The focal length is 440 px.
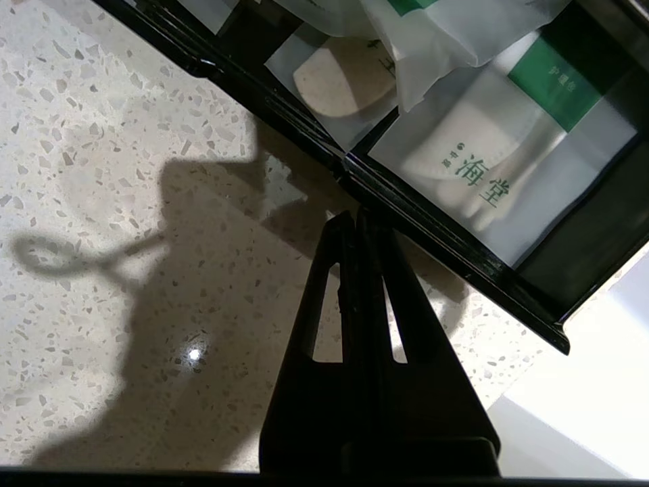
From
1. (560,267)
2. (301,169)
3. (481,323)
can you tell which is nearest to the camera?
(560,267)

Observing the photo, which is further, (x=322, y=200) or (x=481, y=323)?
(x=481, y=323)

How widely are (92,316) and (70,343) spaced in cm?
1.7

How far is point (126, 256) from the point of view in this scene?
0.176m

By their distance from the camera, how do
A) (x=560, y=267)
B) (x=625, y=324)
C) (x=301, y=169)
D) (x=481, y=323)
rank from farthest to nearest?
1. (x=625, y=324)
2. (x=481, y=323)
3. (x=301, y=169)
4. (x=560, y=267)

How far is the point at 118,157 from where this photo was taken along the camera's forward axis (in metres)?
0.164

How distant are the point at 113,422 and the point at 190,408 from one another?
0.122 feet

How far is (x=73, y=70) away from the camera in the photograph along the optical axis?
0.506 ft

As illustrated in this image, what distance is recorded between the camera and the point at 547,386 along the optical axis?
0.355m

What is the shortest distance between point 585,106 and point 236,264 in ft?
0.438

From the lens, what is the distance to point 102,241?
6.82 inches

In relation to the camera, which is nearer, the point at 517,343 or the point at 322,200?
the point at 322,200

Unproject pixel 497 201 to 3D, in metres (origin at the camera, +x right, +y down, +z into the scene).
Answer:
(0.059, -0.014, 0.150)

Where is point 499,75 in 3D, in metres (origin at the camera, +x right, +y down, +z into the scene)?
(0.053, -0.051, 0.133)

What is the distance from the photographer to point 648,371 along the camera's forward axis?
1.221ft

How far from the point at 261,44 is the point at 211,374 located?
0.136 m

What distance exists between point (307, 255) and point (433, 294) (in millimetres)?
56

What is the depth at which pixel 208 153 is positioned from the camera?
0.165m

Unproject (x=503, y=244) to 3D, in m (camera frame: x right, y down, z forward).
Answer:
(0.064, 0.000, 0.157)

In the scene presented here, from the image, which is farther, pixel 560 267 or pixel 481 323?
pixel 481 323

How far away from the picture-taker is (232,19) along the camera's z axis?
14.4 cm

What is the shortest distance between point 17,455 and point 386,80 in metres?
0.235

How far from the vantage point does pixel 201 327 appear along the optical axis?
18.6 cm
